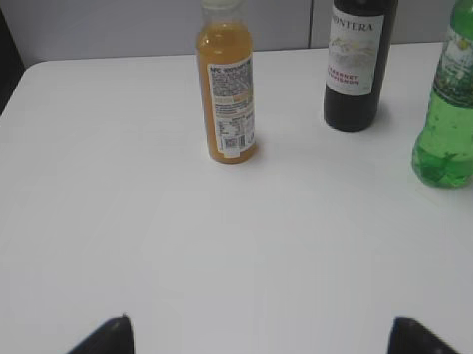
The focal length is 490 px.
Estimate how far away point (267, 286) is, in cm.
42.4
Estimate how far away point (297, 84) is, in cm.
64.9
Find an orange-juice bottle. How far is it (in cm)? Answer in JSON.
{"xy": [224, 40], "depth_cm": 43.8}
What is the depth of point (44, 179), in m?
0.517
